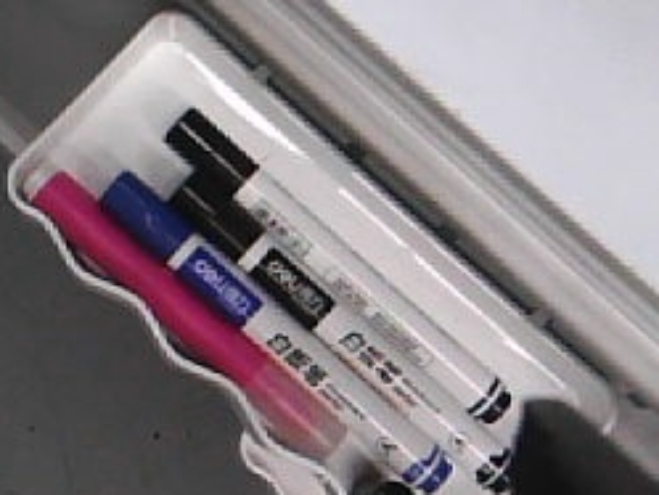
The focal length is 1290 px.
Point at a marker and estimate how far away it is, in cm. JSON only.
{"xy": [292, 414], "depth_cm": 41.4}
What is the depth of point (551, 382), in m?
0.424
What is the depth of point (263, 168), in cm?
42.9
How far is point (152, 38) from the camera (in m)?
0.423
